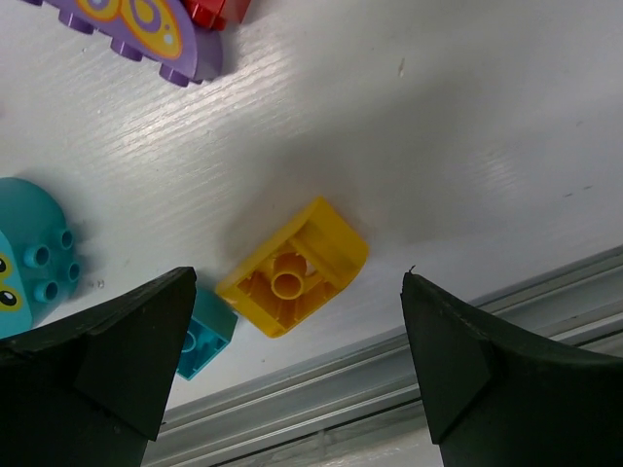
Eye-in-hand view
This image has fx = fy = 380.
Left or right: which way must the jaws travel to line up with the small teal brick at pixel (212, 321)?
left
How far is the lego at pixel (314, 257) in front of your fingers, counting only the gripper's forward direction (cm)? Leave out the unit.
0.7
